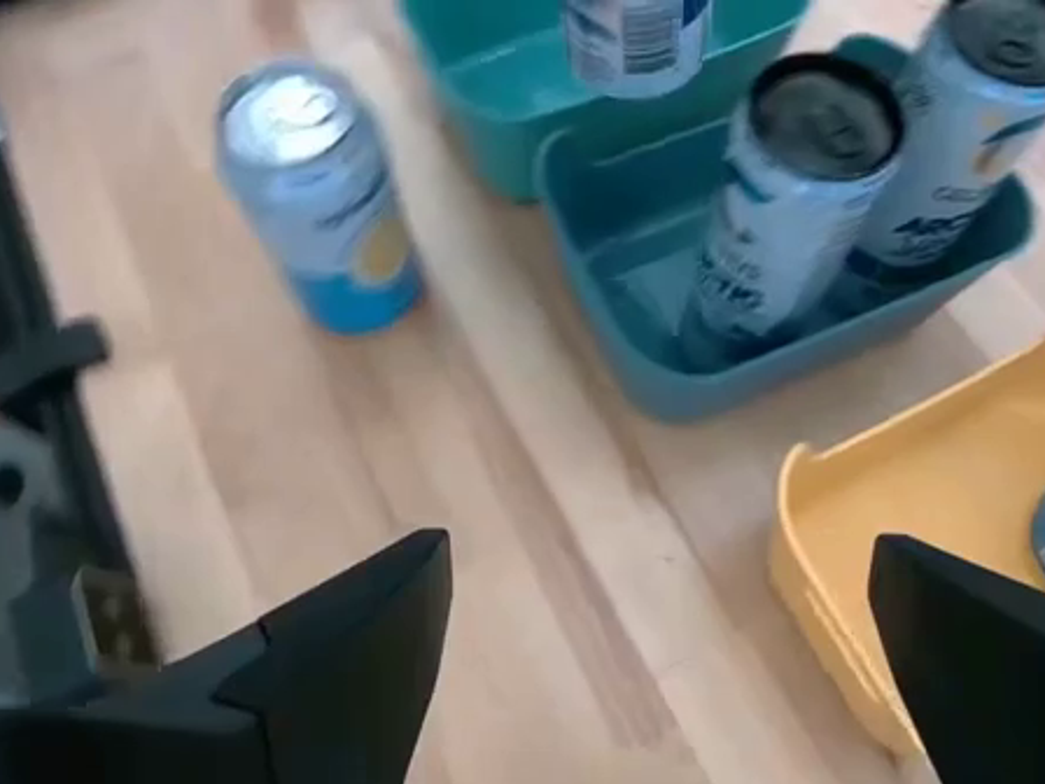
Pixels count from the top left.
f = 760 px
Would a 0.04 meters slot accommodate the silver-and-blue soda can @ 302,159 widthwise? Reply YES or NO.
NO

Okay, and how long is the silver-and-blue soda can @ 302,159 (m)? Just the number.
0.13

